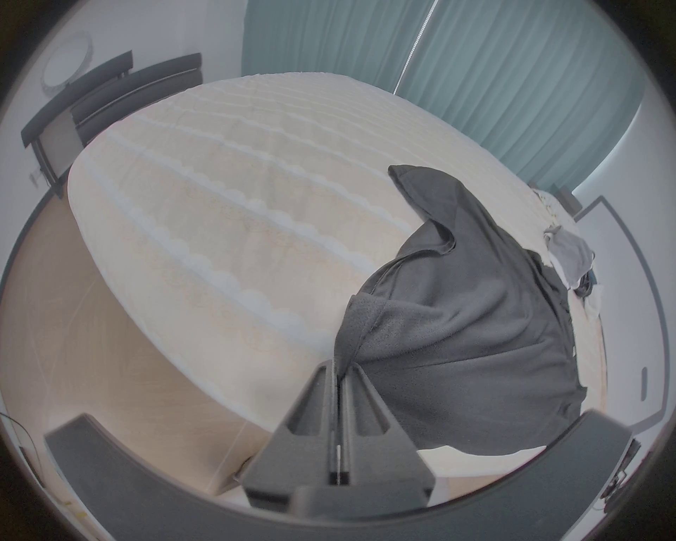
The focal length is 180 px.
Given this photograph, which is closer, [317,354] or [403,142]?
[317,354]

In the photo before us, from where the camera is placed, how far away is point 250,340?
11.2cm

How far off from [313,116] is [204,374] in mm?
426

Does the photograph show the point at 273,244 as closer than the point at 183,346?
No

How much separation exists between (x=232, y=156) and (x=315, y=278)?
191mm

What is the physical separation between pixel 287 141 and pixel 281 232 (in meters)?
0.170

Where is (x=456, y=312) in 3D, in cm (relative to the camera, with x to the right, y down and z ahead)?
(10.9, 3.8, 14.6)

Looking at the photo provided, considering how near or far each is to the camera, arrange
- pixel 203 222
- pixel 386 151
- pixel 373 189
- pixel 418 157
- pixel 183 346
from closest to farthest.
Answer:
pixel 183 346 → pixel 203 222 → pixel 373 189 → pixel 386 151 → pixel 418 157

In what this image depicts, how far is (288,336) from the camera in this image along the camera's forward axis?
0.390 ft

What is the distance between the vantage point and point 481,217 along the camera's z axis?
21.0 cm

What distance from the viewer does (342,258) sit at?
15.7 cm

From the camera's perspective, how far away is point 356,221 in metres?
0.182

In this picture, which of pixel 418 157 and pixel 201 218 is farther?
pixel 418 157

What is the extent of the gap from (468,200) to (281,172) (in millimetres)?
251

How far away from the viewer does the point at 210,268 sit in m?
0.126

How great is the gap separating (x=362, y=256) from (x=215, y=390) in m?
0.155

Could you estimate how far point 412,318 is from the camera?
13.3 cm

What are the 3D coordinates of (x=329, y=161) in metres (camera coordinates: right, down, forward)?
(-0.010, -0.146, 0.223)

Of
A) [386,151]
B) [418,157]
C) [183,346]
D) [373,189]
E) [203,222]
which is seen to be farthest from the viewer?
[418,157]

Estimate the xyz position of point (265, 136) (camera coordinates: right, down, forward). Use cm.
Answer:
(-10.6, -19.7, 22.2)

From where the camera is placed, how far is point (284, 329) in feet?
0.394

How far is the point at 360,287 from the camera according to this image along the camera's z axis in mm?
148

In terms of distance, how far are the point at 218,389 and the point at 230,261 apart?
9.5cm
